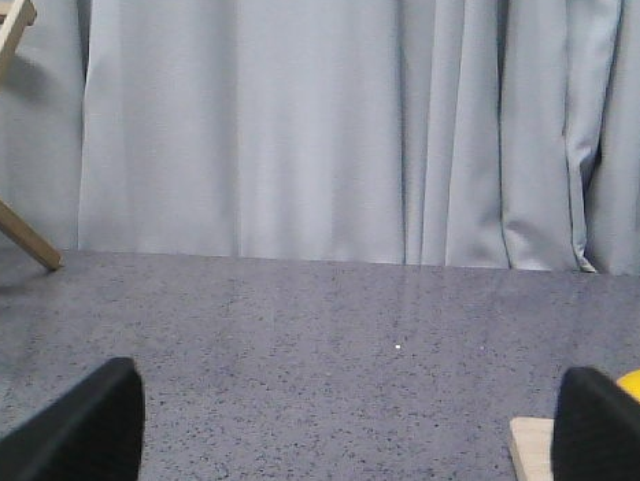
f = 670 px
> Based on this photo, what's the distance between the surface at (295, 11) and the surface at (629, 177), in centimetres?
Approx. 39.3 cm.
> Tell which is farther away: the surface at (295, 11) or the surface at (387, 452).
The surface at (295, 11).
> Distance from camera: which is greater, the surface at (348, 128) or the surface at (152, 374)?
The surface at (348, 128).
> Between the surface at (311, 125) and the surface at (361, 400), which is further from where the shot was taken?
The surface at (311, 125).
